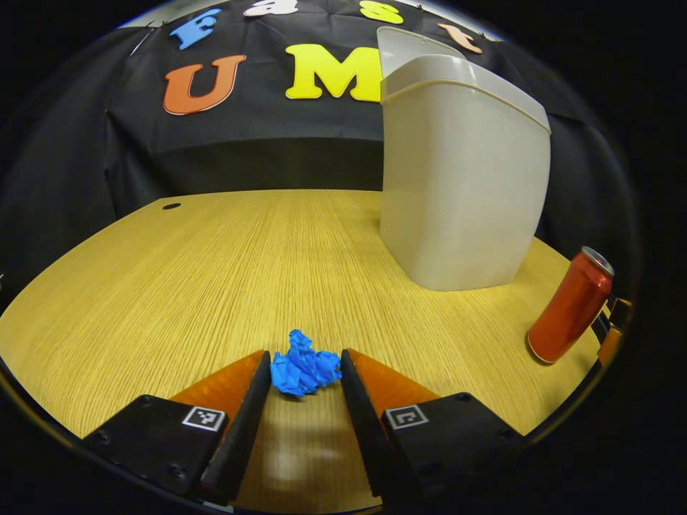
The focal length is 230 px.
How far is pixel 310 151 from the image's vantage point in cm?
55.9

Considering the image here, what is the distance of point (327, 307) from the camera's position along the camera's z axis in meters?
0.20

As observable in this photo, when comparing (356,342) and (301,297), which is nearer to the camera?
(356,342)

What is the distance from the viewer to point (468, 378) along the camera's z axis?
13.2 centimetres

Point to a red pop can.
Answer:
(569, 306)

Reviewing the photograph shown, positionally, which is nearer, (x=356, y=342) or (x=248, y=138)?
(x=356, y=342)

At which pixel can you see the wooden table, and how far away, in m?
(174, 286), 0.189 m

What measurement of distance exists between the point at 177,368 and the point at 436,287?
25.3 cm

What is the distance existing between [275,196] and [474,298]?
497 millimetres

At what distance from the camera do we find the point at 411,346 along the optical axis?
0.530 ft

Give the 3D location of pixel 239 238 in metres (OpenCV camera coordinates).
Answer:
(-0.149, -0.032, 0.303)

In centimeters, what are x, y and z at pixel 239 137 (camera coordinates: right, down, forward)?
(-27.2, -38.4, 50.5)

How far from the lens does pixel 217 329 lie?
0.15 m

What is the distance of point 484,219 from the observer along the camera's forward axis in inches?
7.61

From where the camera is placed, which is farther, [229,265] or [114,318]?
[229,265]

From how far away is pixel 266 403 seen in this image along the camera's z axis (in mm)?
107

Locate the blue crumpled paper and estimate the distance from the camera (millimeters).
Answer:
[305,370], 121 millimeters

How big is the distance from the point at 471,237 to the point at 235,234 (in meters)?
0.31

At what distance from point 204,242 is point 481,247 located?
353 mm

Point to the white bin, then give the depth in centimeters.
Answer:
(460,178), 17.2 centimeters

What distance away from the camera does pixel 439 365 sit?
0.475 feet
